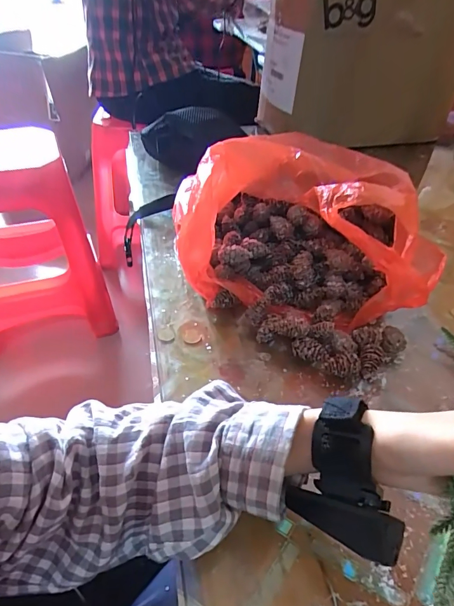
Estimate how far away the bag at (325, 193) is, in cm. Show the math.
Opposite edges: (172, 209), (445, 260)
Actual span ~ 34.1 cm
Apparent span = sqrt((445 - 172)**2 + (260 - 209)**2) = 278 px
Focal length ~ 400 px
Depth = focal length * actual span / apparent span = 400 * 34.1 / 278 = 49.1 cm
